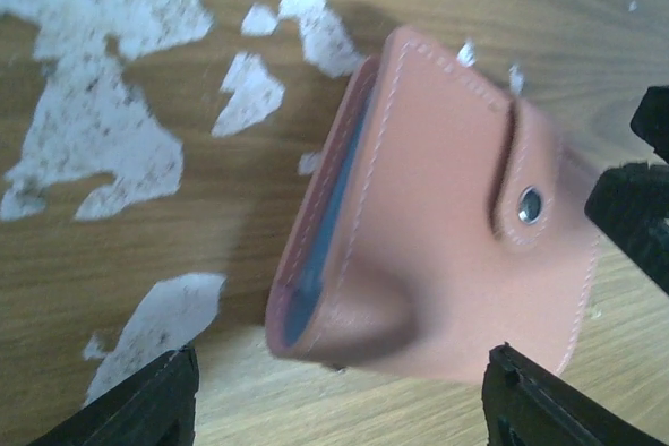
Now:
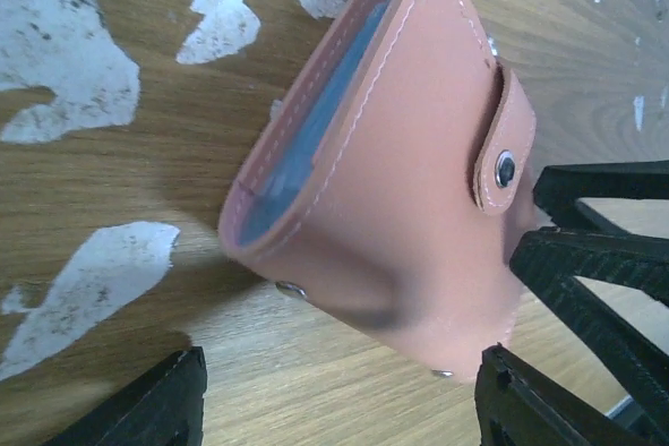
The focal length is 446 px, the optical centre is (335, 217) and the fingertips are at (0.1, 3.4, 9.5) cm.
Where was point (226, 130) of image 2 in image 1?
[261, 187]
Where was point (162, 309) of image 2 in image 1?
[213, 348]
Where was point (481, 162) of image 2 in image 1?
[501, 206]
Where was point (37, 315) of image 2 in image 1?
[111, 358]
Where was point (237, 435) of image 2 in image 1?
out of view
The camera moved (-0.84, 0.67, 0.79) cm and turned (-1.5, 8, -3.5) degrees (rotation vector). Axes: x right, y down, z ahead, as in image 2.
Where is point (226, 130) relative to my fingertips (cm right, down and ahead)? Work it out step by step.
Same point in image 1: (261, 187)
Lens distortion: small
Corrected for the turn = (261, 187) rotated by (1.5, -8, 3.5) degrees = (197, 167)
Shift in y = 167 − 130 = 37 px
Pixels from centre = 167 − 217 = -50 px
Depth = (focal length × move down − pixels from centre × move ahead) ÷ shift = (446 × 0.67 − (-50) × 0.79) ÷ 37 = (298.82 − (-39.5)) ÷ 37 = 338.32 ÷ 37 = 9.1 cm
Right of the camera = (x − centre x) × depth ÷ focal length = (226 − 335) × 9.1 ÷ 446 = -2.2 cm
Down from the camera = (y − centre y) × depth ÷ focal length = (130 − 217) × 9.1 ÷ 446 = -1.8 cm
Offset = (right, down, depth) − fingertips = (-2.2, -1.8, 9.1) − (0.1, 3.4, 9.5) = (-2.3, -5.2, -0.4) cm
Would closing now pinch that exact spot? no
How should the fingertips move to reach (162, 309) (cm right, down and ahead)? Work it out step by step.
Same point in image 1: (213, 348)
Lens distortion: small
Corrected for the turn = (213, 348) rotated by (1.5, -8, 3.5) degrees = (136, 332)
Shift in x = 136 − 162 = -26 px
Pixels from centre = 136 − 335 = -199 px
Depth = (focal length × move right − pixels from centre × move ahead) ÷ shift = (446 × (-0.84) − (-199) × 0.79) ÷ (-26) = (-374.64 − (-157.21)) ÷ (-26) = -217.43 ÷ (-26) = 8.4 cm
Right of the camera = (x − centre x) × depth ÷ focal length = (162 − 335) × 8.4 ÷ 446 = -3.3 cm
Down from the camera = (y − centre y) × depth ÷ focal length = (309 − 217) × 8.4 ÷ 446 = 1.7 cm
Offset = (right, down, depth) − fingertips = (-3.3, 1.7, 8.4) − (0.1, 3.4, 9.5) = (-3.4, -1.7, -1.1) cm
Would closing now pinch that exact spot? no
